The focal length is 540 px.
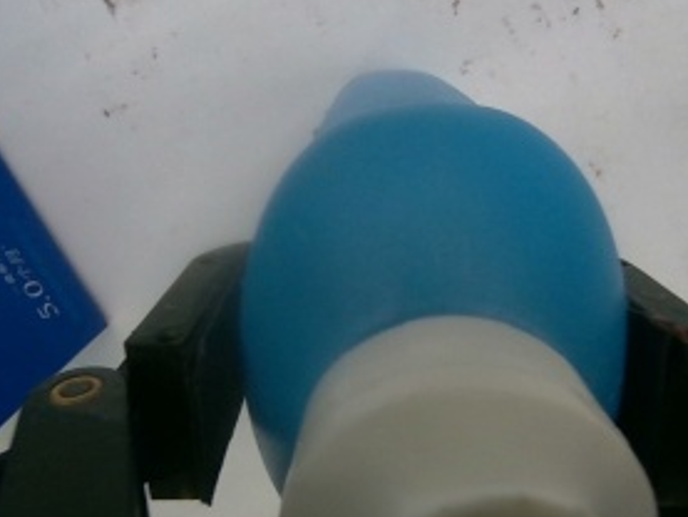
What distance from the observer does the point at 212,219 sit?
0.733ft

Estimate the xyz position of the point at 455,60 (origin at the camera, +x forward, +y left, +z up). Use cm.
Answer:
(19.7, -4.1, 7.3)

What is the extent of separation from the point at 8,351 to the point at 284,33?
0.487 ft

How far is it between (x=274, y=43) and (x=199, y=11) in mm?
29

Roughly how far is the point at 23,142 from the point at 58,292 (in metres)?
0.061

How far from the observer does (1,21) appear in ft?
0.660

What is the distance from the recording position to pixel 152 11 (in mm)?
198

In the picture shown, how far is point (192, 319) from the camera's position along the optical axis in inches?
3.10

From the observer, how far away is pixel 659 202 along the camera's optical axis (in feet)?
0.689

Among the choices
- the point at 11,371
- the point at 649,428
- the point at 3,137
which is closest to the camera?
the point at 649,428

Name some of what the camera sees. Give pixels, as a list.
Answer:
- white cap (465, 443)

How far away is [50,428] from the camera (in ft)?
0.202

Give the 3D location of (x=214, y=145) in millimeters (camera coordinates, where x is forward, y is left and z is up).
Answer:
(213, 51, 45)

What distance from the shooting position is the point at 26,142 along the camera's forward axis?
0.710 ft

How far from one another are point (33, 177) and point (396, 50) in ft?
0.507

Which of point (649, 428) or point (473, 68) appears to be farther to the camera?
point (473, 68)

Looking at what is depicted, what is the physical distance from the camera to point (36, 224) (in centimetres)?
22.1
